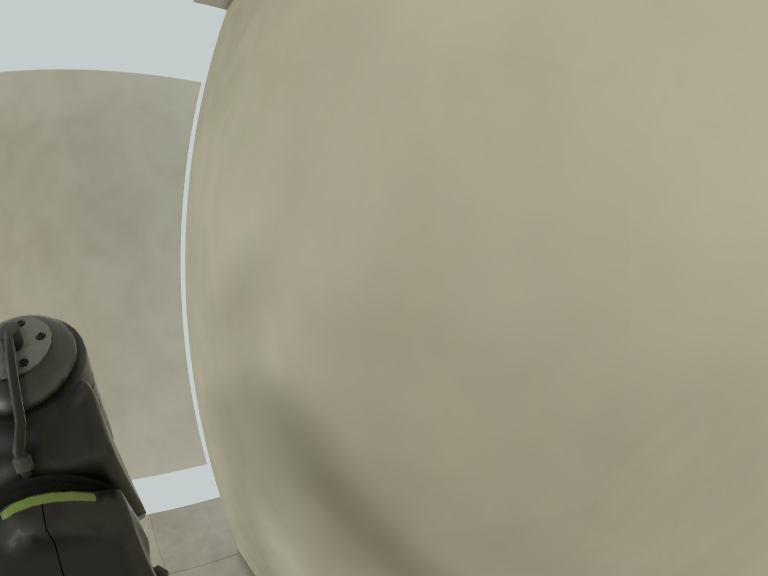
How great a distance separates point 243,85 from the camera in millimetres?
526

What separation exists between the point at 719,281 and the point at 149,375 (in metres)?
2.254

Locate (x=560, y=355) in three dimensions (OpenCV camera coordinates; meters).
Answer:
(0.096, 0.037, 0.151)

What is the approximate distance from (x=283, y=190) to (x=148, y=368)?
189.0 centimetres

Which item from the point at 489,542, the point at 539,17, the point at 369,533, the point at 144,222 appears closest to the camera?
the point at 539,17

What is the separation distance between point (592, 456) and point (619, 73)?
214mm

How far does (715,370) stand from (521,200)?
143 mm

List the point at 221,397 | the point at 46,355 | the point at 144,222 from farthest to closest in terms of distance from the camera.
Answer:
1. the point at 144,222
2. the point at 221,397
3. the point at 46,355

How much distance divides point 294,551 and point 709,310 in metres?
0.735

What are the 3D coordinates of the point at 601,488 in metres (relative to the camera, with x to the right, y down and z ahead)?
(0.126, 0.116, 0.126)

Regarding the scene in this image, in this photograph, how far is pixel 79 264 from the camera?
3.963 feet

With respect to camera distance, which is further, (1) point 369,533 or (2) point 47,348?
(1) point 369,533

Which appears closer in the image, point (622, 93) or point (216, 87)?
point (622, 93)

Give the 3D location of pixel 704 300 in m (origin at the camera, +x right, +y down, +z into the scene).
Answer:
(0.151, 0.006, 0.093)

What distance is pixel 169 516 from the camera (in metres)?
1.187

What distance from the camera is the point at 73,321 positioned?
118.8 cm

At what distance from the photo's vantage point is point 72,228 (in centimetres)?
115.4

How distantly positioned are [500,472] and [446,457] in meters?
0.045

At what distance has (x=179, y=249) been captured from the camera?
5.474 feet

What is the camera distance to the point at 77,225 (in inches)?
46.30

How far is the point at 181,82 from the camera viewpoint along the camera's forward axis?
1.485m

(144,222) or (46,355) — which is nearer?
(46,355)

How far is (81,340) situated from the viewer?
0.417 feet
